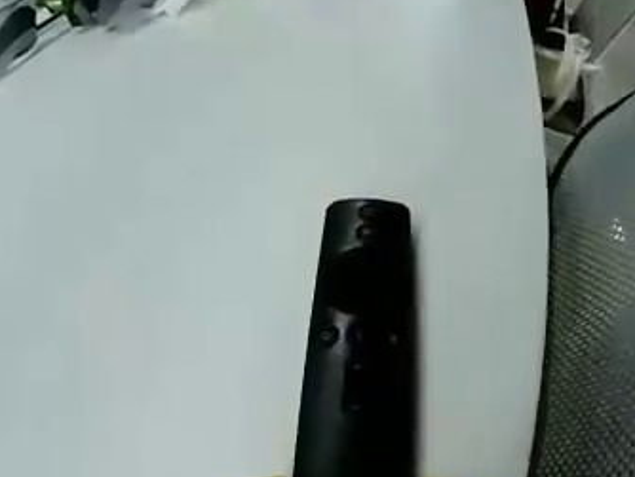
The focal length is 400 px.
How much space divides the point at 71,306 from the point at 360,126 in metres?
0.188

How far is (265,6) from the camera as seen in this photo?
1.309 ft

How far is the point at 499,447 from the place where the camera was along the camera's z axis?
11.6 cm

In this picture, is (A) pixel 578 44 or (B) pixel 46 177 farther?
(A) pixel 578 44

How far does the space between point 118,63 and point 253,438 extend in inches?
14.84

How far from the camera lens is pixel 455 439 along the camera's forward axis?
121mm

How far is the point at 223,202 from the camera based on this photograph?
0.201m

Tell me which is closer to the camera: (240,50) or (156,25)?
(240,50)

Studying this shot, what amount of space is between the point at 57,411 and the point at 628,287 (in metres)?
0.237

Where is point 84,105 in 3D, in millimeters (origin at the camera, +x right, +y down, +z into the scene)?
(-206, -121, 298)

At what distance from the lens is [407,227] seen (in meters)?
0.170

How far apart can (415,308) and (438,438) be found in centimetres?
5.2

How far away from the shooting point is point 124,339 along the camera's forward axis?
0.515ft

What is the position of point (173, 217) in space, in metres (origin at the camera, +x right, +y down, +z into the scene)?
(-0.074, -0.012, 0.198)

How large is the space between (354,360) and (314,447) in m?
0.030

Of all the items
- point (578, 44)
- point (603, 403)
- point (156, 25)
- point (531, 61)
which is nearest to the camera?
point (603, 403)

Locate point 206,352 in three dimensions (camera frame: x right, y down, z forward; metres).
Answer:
(-0.045, 0.044, 0.151)

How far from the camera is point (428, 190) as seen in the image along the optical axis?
0.196 meters

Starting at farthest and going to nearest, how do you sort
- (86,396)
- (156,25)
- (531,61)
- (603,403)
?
(156,25), (531,61), (86,396), (603,403)

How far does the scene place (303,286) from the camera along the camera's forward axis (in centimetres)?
16.7

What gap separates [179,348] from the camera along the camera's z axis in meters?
0.153

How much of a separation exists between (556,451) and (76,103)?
0.413 metres
